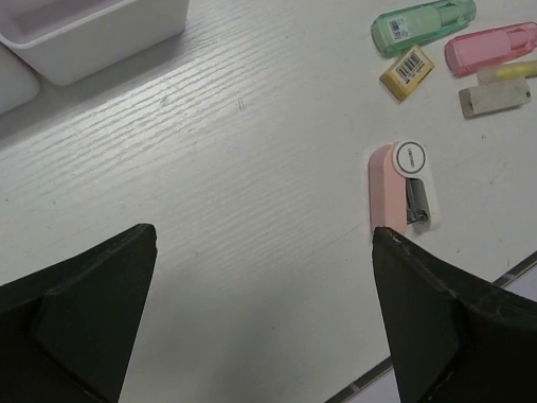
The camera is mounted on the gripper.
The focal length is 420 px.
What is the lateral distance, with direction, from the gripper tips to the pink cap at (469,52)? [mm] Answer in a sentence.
The lateral shift required before the jaws line up with the pink cap at (469,52) is 145 millimetres to the right.
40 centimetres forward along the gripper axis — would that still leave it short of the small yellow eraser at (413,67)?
No
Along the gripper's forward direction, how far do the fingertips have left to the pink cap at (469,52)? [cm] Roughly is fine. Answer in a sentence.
Measured along the approach axis, the fingertips are short of the pink cap at (469,52) by 19 centimetres.
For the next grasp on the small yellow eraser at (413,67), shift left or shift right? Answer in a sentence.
Horizontally, the small yellow eraser at (413,67) is offset from the gripper to the right.
